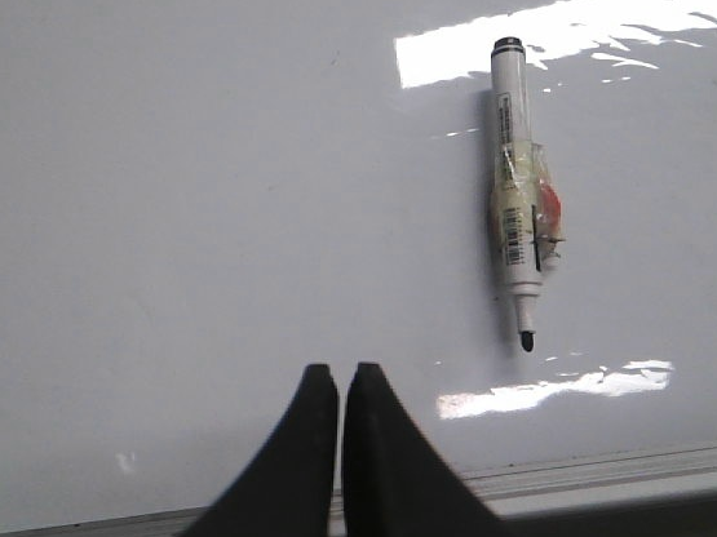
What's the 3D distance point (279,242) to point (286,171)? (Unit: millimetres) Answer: 35
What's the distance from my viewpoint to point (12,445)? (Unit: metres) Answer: 0.27
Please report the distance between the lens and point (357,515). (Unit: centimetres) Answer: 9
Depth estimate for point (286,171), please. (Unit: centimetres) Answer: 30
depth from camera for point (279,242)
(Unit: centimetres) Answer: 29
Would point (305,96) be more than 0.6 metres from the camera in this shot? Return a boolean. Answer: false
